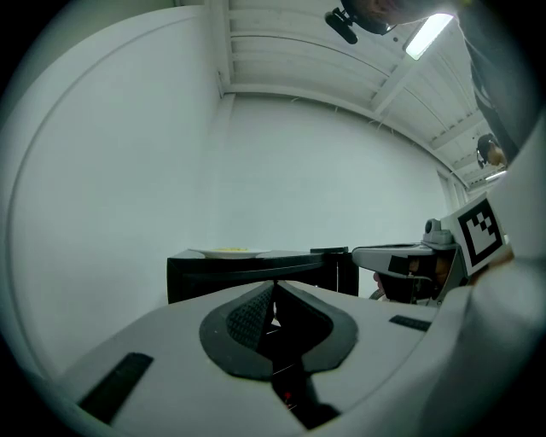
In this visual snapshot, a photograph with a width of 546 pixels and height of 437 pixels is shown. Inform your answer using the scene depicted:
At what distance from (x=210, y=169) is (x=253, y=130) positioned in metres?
0.573

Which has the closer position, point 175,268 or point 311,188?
point 175,268

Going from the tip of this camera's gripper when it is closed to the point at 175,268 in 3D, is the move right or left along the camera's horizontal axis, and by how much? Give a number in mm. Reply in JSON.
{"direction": "left", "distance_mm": 140}

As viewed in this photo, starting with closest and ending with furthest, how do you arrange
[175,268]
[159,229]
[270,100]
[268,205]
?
[175,268]
[159,229]
[268,205]
[270,100]

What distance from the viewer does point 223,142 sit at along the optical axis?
992mm

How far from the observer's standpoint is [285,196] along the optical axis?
1.021 metres

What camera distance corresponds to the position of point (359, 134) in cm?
124.7

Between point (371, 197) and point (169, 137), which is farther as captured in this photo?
point (371, 197)

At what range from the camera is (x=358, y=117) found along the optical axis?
51.35 inches

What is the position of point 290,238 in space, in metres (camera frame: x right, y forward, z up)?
(0.129, 0.978, -0.164)

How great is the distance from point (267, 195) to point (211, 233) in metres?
0.507

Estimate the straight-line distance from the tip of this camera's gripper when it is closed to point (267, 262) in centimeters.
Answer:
11.6

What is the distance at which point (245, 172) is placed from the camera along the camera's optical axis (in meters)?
1.004

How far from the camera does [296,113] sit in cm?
117.3

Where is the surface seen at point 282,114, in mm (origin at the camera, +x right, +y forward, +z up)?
(96, 1151, 1089)

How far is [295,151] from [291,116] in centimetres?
47.7

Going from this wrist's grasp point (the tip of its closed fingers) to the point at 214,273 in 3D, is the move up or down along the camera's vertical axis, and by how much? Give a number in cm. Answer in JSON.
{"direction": "down", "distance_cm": 2.9}

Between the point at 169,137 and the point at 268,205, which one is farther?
the point at 268,205

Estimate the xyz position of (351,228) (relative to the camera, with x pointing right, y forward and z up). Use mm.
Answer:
(697, 1057, -99)

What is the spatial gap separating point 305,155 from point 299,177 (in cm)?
24.1

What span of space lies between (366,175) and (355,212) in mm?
473

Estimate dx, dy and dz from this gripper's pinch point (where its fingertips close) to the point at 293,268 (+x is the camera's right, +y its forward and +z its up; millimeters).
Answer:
(31, 139, -50)

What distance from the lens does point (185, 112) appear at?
1.874 ft

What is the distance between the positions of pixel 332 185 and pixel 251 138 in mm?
854

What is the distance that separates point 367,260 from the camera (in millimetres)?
133

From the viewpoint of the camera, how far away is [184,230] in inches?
28.04

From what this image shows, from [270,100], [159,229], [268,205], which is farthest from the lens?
[270,100]
